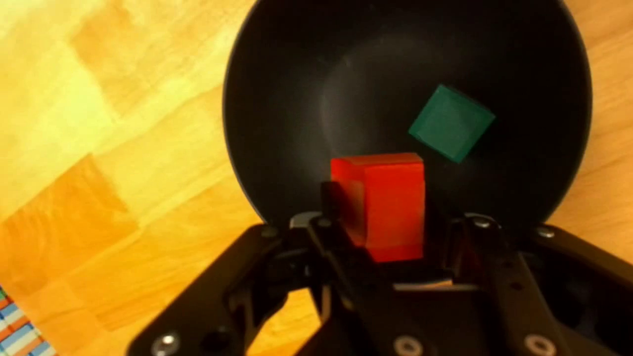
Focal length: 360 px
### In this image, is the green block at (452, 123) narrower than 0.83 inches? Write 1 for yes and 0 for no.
0

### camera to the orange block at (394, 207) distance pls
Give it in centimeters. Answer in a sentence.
The orange block at (394, 207) lies at roughly 13.9 centimeters from the camera.

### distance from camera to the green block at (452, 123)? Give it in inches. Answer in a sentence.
From where the picture was taken, the green block at (452, 123) is about 7.7 inches away.

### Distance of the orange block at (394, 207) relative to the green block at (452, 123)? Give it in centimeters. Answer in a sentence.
Going straight from the green block at (452, 123) to the orange block at (394, 207) covers 8.3 centimeters.

